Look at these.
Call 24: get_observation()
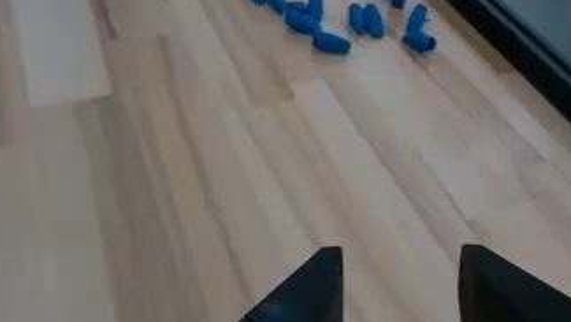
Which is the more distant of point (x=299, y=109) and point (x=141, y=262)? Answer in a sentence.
Comparing how far point (x=299, y=109) and point (x=141, y=262) are from the camera, the farther is point (x=299, y=109).
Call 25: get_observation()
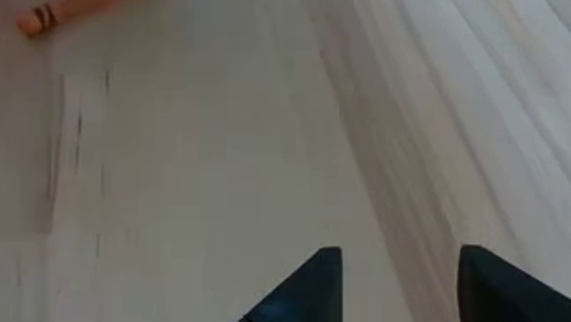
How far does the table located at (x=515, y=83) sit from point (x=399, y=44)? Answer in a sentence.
From point (x=399, y=44) to the table located at (x=515, y=83) it is 5.8cm.
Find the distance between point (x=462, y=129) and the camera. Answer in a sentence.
From where the picture was taken, point (x=462, y=129) is about 23.9cm away.
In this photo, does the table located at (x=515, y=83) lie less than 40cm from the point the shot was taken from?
yes
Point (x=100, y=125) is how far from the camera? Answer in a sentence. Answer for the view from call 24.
Point (x=100, y=125) lies at roughly 30.4cm from the camera.
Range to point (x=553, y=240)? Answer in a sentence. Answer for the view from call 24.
The depth of point (x=553, y=240) is 27.1cm.
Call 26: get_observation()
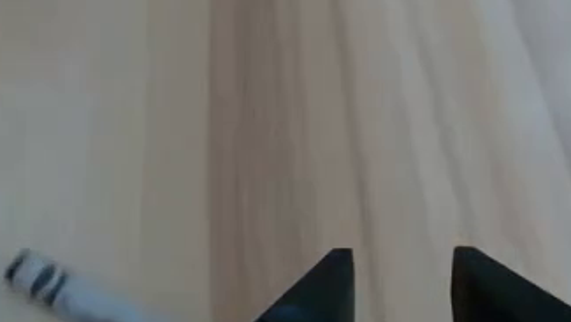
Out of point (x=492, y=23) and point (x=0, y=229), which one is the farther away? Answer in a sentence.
Of point (x=492, y=23) and point (x=0, y=229), the one sitting further away is point (x=492, y=23).
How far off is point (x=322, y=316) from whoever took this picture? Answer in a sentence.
Point (x=322, y=316) sits 7.5cm from the camera.
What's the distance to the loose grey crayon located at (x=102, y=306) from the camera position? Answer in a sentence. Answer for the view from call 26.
The camera sees the loose grey crayon located at (x=102, y=306) at a depth of 15.0cm.
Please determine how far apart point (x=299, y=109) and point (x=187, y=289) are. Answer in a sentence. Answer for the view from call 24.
The actual distance between point (x=299, y=109) and point (x=187, y=289) is close to 12.9cm.
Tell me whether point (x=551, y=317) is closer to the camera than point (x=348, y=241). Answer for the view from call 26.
yes
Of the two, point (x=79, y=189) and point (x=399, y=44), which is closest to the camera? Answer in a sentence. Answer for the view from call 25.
Of point (x=79, y=189) and point (x=399, y=44), nearest the camera position is point (x=79, y=189).
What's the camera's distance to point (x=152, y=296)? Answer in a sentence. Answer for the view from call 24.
The camera is separated from point (x=152, y=296) by 23.6cm.
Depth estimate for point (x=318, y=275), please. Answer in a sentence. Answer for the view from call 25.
Along the camera's viewing axis, point (x=318, y=275) is 8.9cm out.
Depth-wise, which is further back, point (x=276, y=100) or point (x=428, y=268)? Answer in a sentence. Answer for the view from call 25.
Between point (x=428, y=268) and point (x=276, y=100), the one that lies farther from the camera is point (x=276, y=100).
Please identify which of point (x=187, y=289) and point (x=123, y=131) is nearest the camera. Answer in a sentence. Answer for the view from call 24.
Between point (x=187, y=289) and point (x=123, y=131), the one more in the foreground is point (x=187, y=289).
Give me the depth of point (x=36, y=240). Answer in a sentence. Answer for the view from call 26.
The camera is separated from point (x=36, y=240) by 15.5cm.
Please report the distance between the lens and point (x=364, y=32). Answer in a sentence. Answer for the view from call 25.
The depth of point (x=364, y=32) is 27.3cm.
